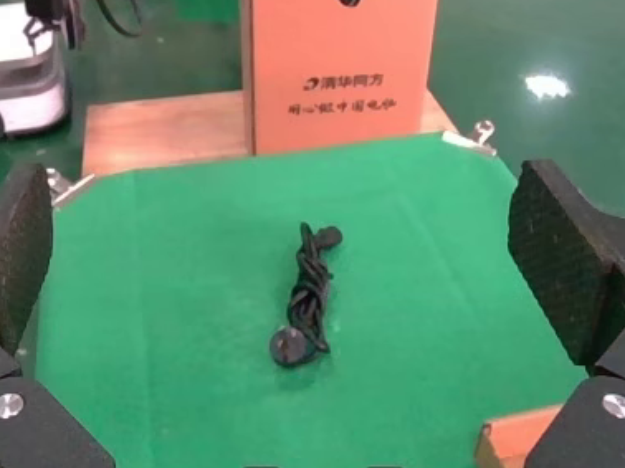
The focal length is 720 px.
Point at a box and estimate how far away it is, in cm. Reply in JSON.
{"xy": [334, 57], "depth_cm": 157.8}
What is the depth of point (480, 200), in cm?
88.2
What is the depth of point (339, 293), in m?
0.765
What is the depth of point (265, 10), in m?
1.511
